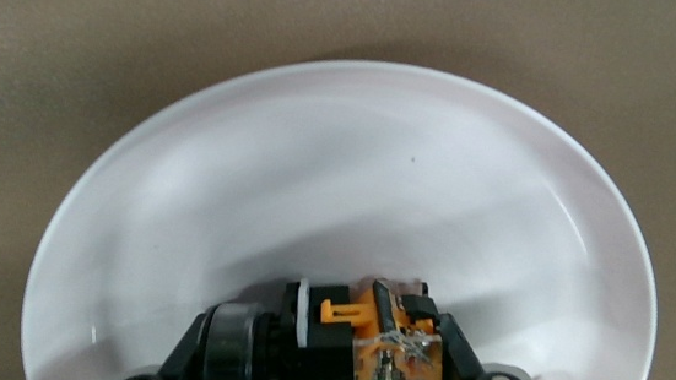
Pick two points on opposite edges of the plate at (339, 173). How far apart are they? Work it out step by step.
Real size ~ 15.9 cm
Edges: (44, 235), (637, 226)
Size in the image = sqrt((637 - 44)**2 + (235 - 226)**2) = 593 px
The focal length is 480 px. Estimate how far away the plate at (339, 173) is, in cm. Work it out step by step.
Distance from the camera = focal length * real size / size in the image = 480 * 15.9 / 593 = 12.9 cm
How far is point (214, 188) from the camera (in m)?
0.133
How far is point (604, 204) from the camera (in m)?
0.134
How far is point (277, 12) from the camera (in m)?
0.126
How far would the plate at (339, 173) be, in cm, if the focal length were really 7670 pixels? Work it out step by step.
Distance from the camera = focal length * real size / size in the image = 7670 * 15.9 / 593 = 205.7 cm
